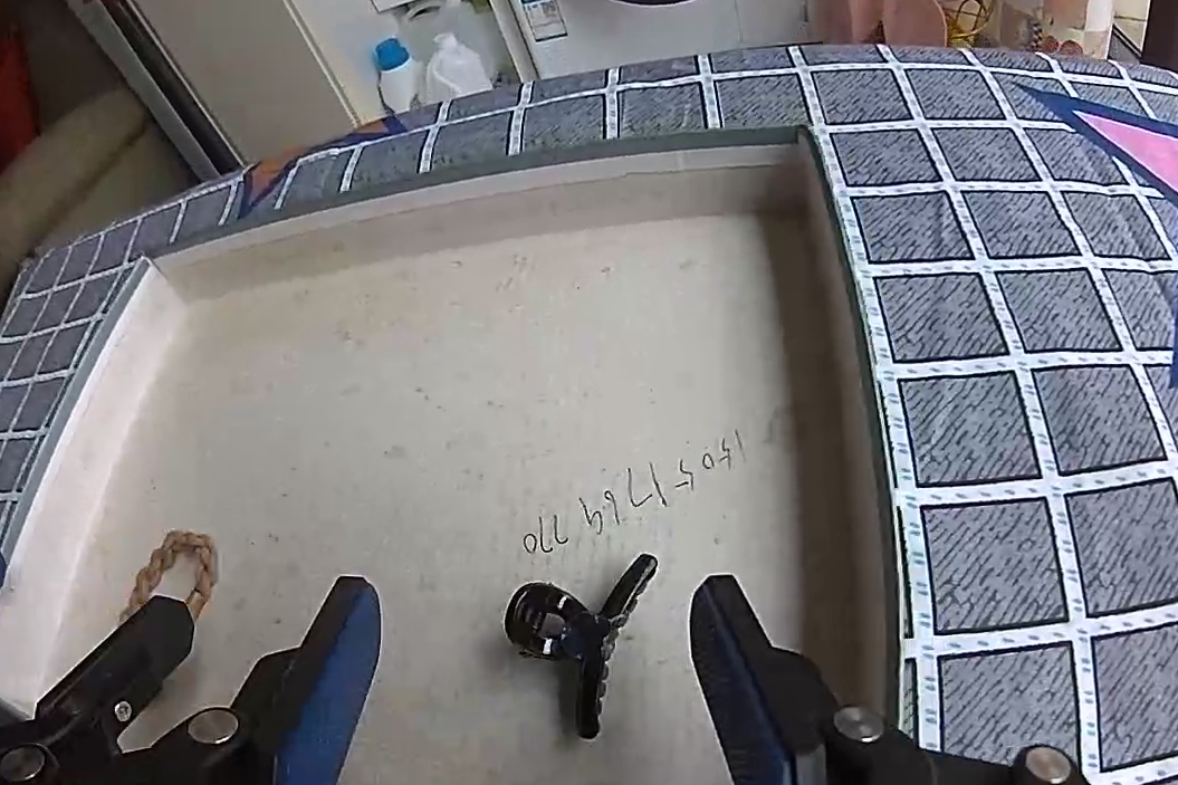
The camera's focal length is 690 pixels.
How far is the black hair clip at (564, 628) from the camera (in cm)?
15.4
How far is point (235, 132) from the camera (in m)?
1.023
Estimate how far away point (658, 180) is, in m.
0.217
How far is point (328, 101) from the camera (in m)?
1.033
